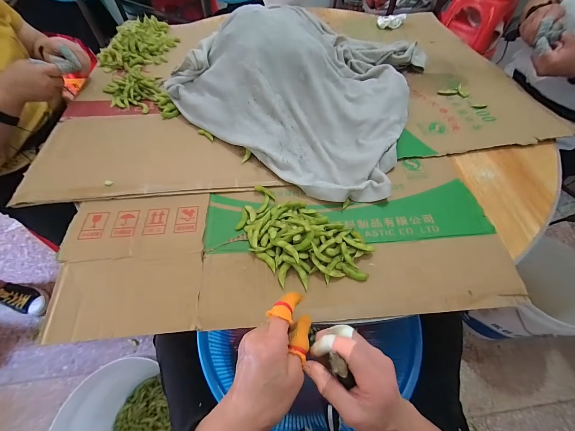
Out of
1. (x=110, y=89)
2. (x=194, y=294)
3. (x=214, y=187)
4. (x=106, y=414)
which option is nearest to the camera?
(x=194, y=294)

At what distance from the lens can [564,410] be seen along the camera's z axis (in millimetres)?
895

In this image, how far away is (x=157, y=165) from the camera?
50.5cm

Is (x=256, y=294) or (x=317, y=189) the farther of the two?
(x=317, y=189)

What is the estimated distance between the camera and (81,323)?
1.182 feet

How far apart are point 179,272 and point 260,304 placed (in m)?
0.138

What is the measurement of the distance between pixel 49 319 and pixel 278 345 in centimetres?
35.5

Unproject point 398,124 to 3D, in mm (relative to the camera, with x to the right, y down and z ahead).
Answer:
(241, -199, 547)

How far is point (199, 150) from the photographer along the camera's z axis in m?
0.534

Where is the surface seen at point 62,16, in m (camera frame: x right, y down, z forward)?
(-1.478, -1.303, 1.658)

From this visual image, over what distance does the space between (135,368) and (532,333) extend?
1.332 meters

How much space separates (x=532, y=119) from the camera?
1.958 ft

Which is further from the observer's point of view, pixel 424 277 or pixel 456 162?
pixel 456 162

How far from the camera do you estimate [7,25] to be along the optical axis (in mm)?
643

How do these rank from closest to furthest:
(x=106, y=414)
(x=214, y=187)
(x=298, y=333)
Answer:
(x=298, y=333)
(x=214, y=187)
(x=106, y=414)

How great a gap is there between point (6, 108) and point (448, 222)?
0.937m

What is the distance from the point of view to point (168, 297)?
0.375 meters

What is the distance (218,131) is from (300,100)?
18.6cm

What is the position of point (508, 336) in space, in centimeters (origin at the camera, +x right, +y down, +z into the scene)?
(80.3, 43.8, 90.1)

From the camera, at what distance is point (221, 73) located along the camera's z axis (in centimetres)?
52.7

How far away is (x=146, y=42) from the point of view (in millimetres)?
758

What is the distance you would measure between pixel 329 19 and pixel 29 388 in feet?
5.877

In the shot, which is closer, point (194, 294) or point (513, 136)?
point (194, 294)
